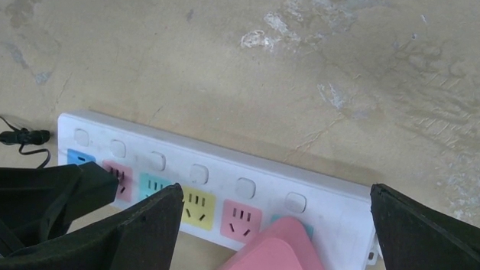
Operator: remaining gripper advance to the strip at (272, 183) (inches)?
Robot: Around 2.6in.
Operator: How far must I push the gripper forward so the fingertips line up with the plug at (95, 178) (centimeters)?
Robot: Around 7.5cm.
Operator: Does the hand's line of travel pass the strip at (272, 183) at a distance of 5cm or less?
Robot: No.
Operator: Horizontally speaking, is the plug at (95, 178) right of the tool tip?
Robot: No.
